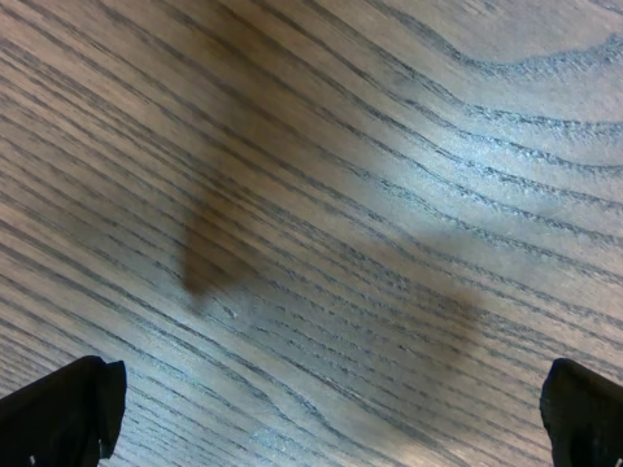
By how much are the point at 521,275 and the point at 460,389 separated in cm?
4.0

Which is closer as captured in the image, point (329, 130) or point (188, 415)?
point (329, 130)

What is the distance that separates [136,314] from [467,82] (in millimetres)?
115

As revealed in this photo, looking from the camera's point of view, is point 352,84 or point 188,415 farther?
point 188,415

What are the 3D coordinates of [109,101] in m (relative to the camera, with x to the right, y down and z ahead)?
(-0.054, -0.036, 0.114)

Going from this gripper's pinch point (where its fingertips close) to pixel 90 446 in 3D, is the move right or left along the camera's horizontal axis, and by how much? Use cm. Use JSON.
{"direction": "left", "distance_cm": 4.6}

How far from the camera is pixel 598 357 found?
12.5 cm

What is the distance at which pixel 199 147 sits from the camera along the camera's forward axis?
11.6cm

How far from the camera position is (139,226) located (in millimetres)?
121

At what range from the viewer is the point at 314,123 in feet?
0.37

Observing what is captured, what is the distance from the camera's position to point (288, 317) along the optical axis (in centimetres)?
12.6

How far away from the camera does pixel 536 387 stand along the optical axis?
128 mm

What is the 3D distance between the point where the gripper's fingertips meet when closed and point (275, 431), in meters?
0.05

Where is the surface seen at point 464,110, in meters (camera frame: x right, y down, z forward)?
(0.040, -0.033, 0.111)

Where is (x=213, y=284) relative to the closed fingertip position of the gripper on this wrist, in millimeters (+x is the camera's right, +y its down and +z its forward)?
(-29, -19, 29)

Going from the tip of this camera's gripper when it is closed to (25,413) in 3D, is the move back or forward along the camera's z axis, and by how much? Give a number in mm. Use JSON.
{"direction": "back", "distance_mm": 26}

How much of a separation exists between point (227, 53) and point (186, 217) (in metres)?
0.05

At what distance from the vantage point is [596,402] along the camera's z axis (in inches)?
2.93

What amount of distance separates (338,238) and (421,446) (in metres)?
0.07

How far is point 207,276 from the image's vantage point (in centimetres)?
12.4

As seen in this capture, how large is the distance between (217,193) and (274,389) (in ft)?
0.21

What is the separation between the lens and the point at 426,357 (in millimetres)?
127

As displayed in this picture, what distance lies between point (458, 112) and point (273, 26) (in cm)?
5.3

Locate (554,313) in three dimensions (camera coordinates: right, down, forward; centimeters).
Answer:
(7.2, 2.4, 12.2)
